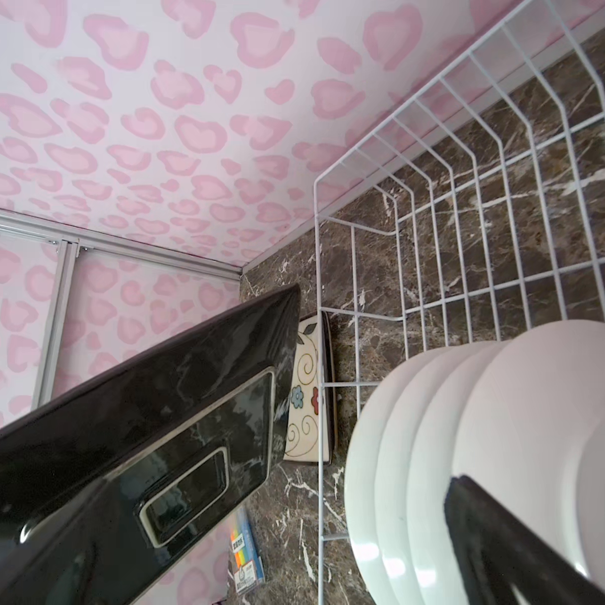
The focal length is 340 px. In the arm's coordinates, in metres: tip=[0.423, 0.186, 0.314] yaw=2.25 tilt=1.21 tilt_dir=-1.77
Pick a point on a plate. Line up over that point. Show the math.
Plate: pixel (595, 439)
Going straight down, the gripper lands at: (510, 467)
Error right in the picture: about 0.024 m
Error up in the picture: about 0.012 m
Picture right, in the arm's axes = (cos(yaw), sin(yaw)) = (cos(2.25), sin(2.25)) = (-0.628, 0.778)
Picture up, in the arm's axes = (-sin(yaw), cos(yaw)) = (-0.778, -0.628)
Move = error right * picture right + error up * picture up = 0.024 * (-0.628, 0.778) + 0.012 * (-0.778, -0.628) = (-0.024, 0.011) m
New position = tip + move = (0.423, 0.186) + (-0.024, 0.011) = (0.399, 0.197) m
Length of the move = sqrt((-0.024)^2 + 0.011^2) = 0.026 m
Lined up to begin with (within 0.02 m)? 0.026 >= 0.02, so no
